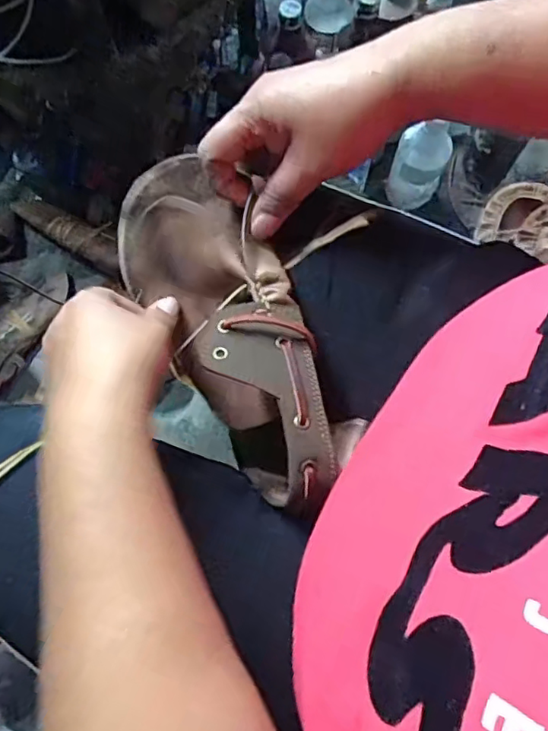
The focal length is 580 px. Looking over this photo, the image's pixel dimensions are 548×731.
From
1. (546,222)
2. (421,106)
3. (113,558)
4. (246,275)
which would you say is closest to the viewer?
(113,558)

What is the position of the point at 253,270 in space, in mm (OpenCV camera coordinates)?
(-12, -57, 348)

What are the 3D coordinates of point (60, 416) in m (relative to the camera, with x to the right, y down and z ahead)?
(-0.096, 0.023, 0.260)

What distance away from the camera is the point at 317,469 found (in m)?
0.315

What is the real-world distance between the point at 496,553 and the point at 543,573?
1.7 cm

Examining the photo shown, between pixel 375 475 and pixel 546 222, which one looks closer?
pixel 375 475

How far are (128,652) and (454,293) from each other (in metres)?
0.268

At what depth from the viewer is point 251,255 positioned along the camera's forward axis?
1.143 ft

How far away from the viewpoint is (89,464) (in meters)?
0.240

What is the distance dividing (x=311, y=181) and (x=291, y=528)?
0.202 meters

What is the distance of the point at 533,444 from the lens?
19.0 centimetres

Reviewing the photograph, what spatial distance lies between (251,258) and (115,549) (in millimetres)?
191

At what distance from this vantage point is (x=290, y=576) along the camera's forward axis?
323mm

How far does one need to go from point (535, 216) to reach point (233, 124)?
41.9cm

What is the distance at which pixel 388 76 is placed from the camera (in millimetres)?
291

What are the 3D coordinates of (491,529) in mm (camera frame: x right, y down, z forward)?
(63, 48, 167)

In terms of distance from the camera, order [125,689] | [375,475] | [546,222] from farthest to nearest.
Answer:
[546,222]
[375,475]
[125,689]

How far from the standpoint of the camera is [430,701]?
14.5 cm

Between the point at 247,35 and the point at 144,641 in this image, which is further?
the point at 247,35

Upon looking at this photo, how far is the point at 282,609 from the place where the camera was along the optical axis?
30.9cm

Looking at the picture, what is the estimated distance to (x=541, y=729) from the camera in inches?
4.65

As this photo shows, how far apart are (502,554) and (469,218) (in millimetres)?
784
